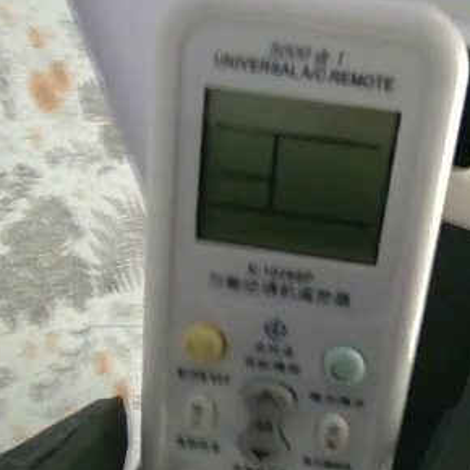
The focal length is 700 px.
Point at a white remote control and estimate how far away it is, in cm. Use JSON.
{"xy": [313, 78], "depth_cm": 9.9}
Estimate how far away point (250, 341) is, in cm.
11.6
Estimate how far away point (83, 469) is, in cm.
11.7
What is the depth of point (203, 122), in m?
0.104
